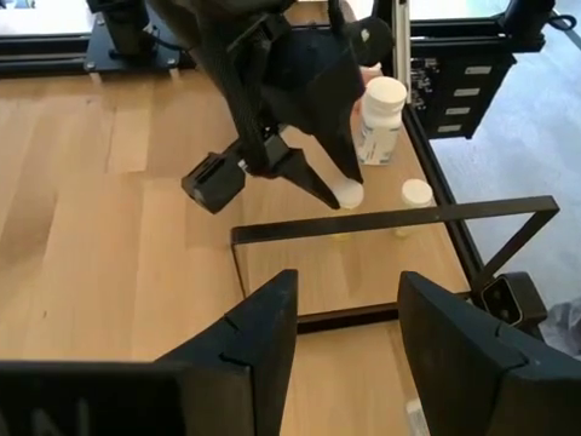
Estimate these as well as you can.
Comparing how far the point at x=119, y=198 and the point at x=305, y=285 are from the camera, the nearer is the point at x=305, y=285.
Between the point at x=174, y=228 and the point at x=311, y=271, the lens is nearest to the point at x=311, y=271.
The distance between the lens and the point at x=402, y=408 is 33.1 cm.
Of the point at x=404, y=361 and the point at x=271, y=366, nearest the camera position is the point at x=271, y=366.
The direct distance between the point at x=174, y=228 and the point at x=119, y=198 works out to 7.9 cm.
